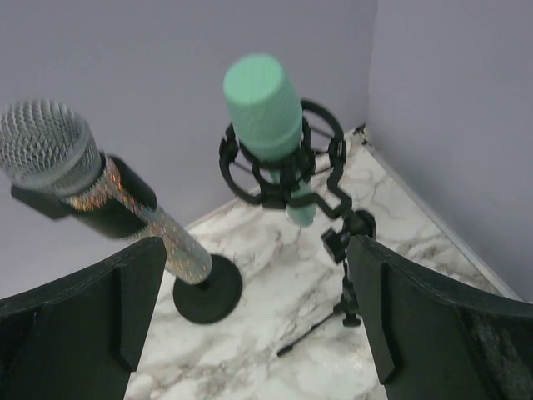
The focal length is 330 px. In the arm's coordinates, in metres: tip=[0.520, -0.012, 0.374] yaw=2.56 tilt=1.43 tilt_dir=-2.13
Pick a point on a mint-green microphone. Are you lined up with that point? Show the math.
Mint-green microphone: pixel (260, 93)
Where the gripper would land if lowered straight down: (315, 350)
Gap right in the image ≈ 0.006 m, after correcting for the viewing angle (in raw pixels, the point is left of the landing spot)
Gap up in the image ≈ 0.080 m
Image right, in the arm's axes = (cos(yaw), sin(yaw)) = (cos(2.56), sin(2.56)) = (-0.836, 0.549)
Image up, in the arm's axes = (-sin(yaw), cos(yaw)) = (-0.549, -0.836)
Move = gap right * image right + gap up * image up = 0.006 * (-0.836, 0.549) + 0.080 * (-0.549, -0.836) = (-0.049, -0.064) m
Target = tip + move = (0.520, -0.012) + (-0.049, -0.064) = (0.471, -0.076) m
Distance to move = sqrt((-0.049)^2 + (-0.064)^2) = 0.081 m
Lined up (within 0.02 m)? 0.081 >= 0.02, so no
